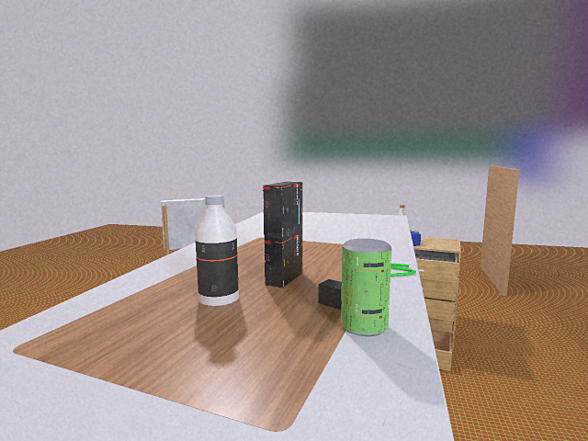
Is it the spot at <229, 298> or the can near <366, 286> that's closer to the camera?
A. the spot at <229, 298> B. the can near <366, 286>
B
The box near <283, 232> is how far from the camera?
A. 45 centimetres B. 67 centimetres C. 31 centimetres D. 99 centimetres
B
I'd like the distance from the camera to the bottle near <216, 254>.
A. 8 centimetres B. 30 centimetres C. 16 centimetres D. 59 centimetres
D
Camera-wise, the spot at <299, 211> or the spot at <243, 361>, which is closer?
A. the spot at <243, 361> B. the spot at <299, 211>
A
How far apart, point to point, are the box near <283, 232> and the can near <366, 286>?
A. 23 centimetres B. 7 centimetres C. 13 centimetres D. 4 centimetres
A
